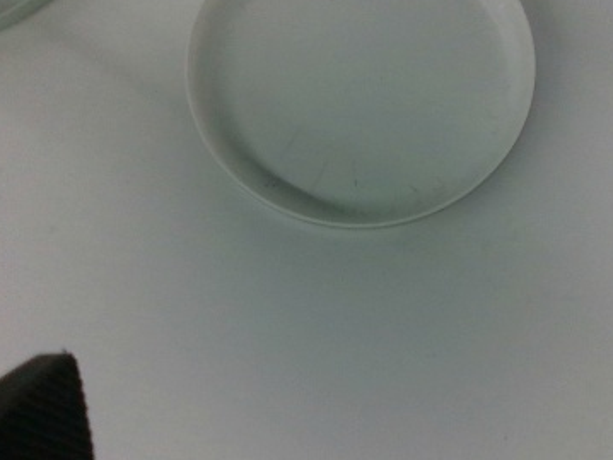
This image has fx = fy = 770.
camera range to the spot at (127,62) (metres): 0.44
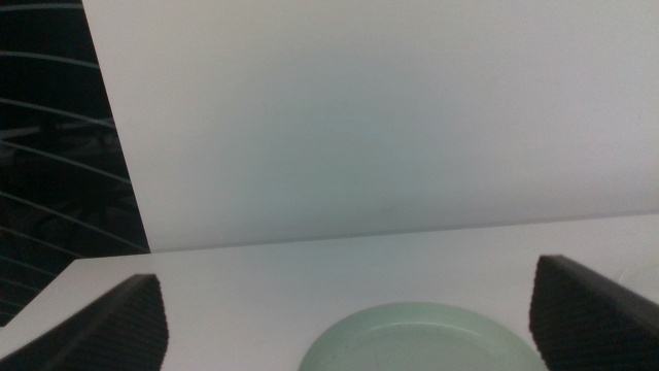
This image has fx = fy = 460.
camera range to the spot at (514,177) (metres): 0.62
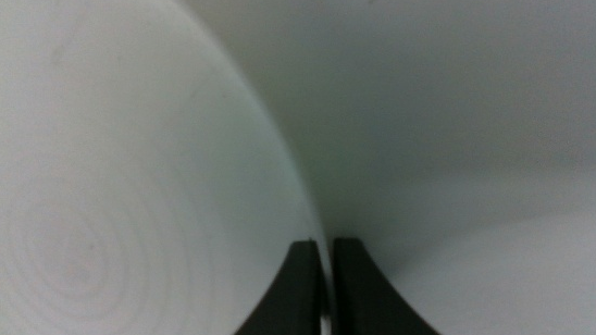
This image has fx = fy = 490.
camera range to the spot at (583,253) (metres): 0.10
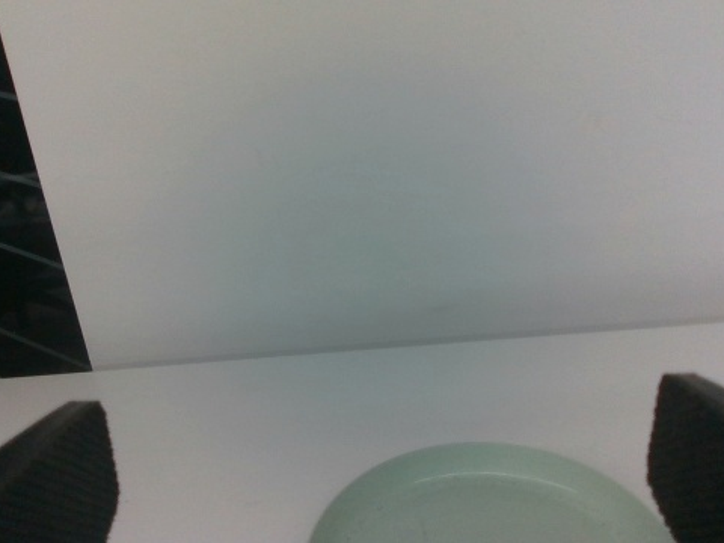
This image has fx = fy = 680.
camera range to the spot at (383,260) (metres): 0.61
